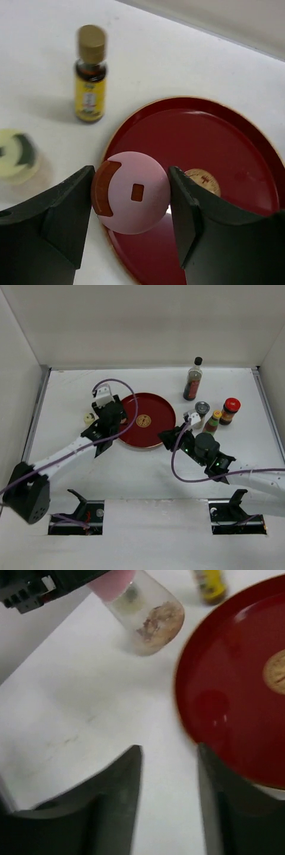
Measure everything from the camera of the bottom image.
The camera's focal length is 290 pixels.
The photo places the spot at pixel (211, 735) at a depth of 32.6 centimeters.
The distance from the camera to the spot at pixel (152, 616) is 29.2 centimeters.
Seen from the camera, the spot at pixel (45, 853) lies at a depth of 5.4 centimeters.
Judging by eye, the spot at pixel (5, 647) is 66.7 centimeters from the camera.
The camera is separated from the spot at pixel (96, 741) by 41.8 centimeters.
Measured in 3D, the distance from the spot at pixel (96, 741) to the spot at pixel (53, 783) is 8.3 centimeters.
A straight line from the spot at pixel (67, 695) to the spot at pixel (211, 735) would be 28.0 centimeters long.
